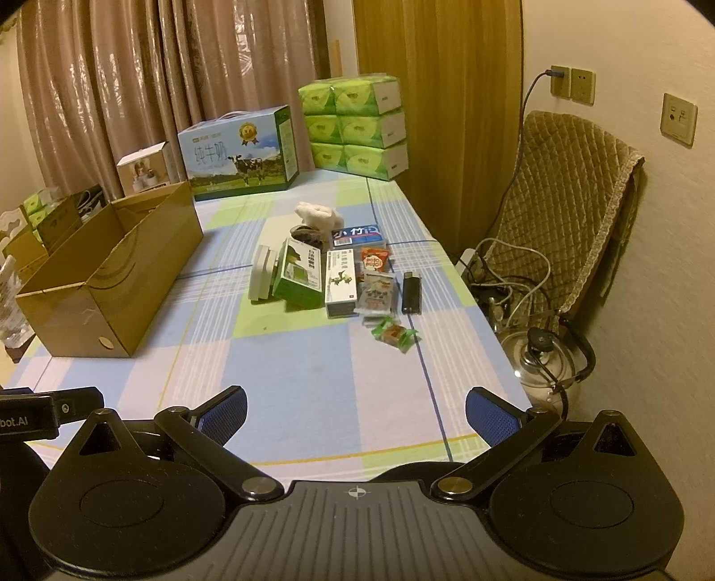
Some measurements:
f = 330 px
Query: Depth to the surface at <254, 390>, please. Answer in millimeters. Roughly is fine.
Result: 342
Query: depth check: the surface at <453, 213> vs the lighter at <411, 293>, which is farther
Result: surface at <453, 213>
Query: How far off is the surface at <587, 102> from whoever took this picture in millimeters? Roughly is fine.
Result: 544
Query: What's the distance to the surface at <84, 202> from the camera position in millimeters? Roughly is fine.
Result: 1238
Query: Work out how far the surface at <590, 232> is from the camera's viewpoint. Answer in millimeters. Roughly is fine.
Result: 596
